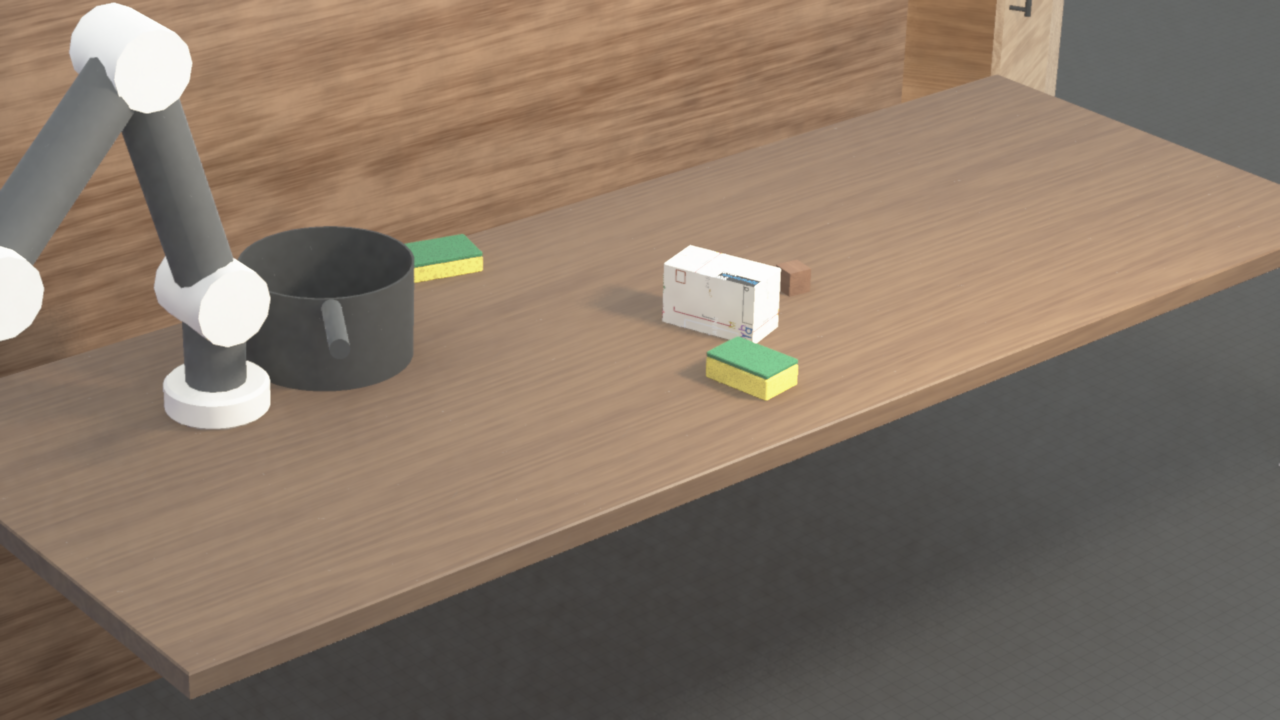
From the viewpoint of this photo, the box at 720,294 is 10.6 ft away.
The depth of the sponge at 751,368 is 10.2 ft.
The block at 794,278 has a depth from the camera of 11.0 ft.
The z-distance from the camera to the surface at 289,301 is 10.1 ft.
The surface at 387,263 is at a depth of 10.6 ft.
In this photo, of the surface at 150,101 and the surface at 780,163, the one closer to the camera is the surface at 150,101.
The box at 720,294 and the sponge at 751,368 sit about 0.5 ft from each other.
